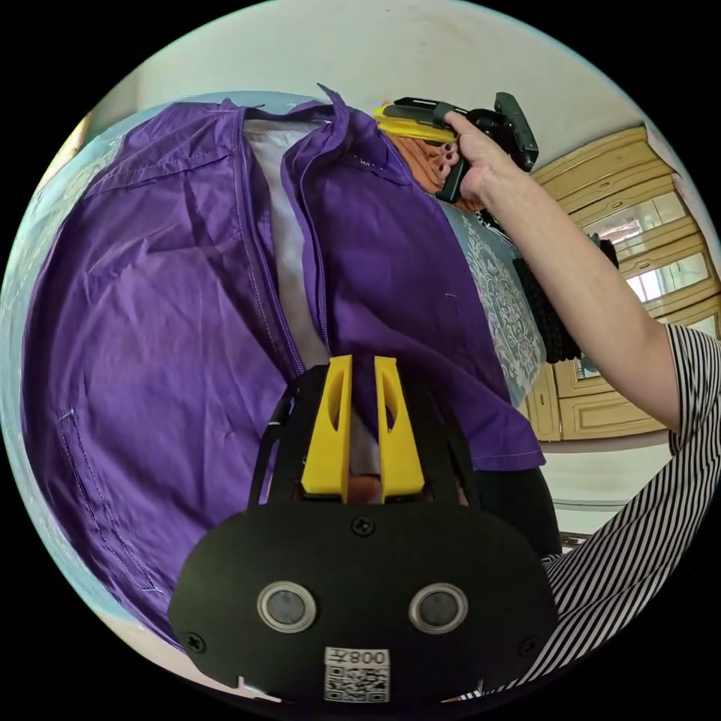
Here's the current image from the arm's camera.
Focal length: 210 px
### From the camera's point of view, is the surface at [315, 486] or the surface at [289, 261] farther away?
Measured from the camera, the farther of the surface at [289, 261] and the surface at [315, 486] is the surface at [289, 261].

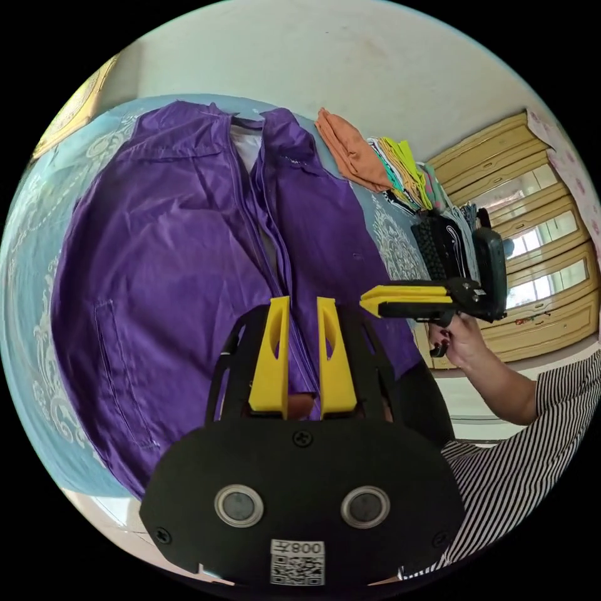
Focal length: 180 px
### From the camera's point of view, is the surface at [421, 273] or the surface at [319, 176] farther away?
Measured from the camera, the farther of the surface at [319, 176] and the surface at [421, 273] is the surface at [421, 273].

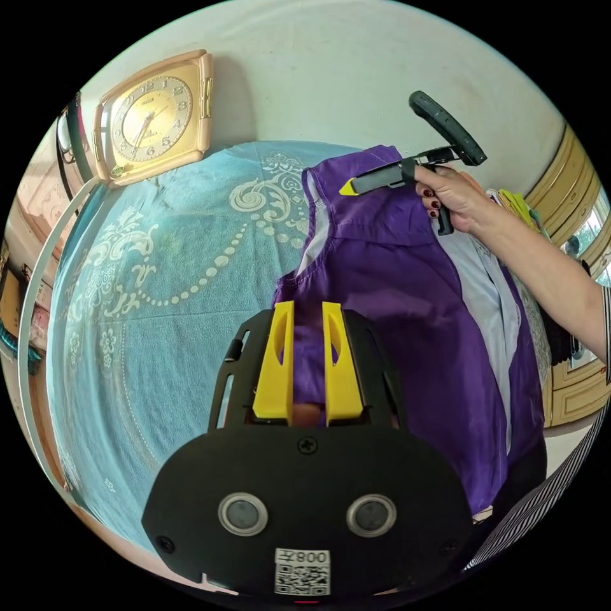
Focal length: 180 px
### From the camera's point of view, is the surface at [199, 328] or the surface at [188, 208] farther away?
Measured from the camera, the farther of the surface at [188, 208] and the surface at [199, 328] is the surface at [188, 208].

